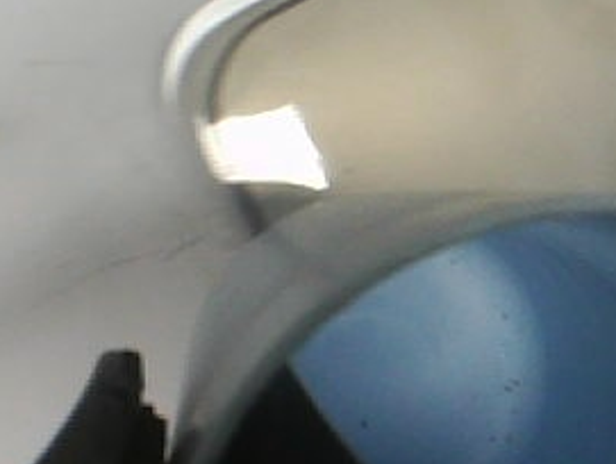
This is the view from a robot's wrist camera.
Prompt: The spot at (132, 292): less than 10cm from camera?
Response: no

Prompt: Is it more than 40cm from the camera to the spot at (219, 89)?
Response: no

Prompt: depth of the spot at (494, 239)
Tell me briefly.
Response: The range from the camera to the spot at (494, 239) is 22.3cm.

